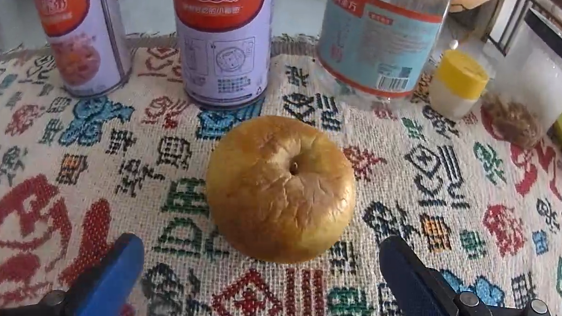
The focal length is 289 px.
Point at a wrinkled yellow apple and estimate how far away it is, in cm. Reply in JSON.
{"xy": [282, 189], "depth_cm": 10.0}
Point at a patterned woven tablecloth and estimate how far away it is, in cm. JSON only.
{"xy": [30, 173], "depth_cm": 14.8}
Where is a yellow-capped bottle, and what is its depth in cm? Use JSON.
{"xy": [457, 84], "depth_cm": 18.2}
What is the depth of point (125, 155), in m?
0.163
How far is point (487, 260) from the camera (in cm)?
12.7
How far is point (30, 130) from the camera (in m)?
0.170
